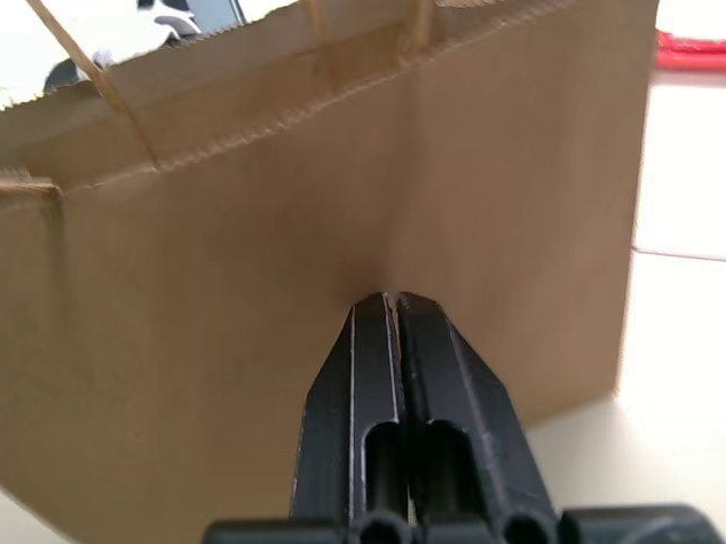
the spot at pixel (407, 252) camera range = 9.7 cm.
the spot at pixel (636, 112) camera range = 9.9 cm.
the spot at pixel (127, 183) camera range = 8.1 cm.
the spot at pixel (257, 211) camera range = 8.4 cm.
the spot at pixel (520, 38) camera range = 8.2 cm.
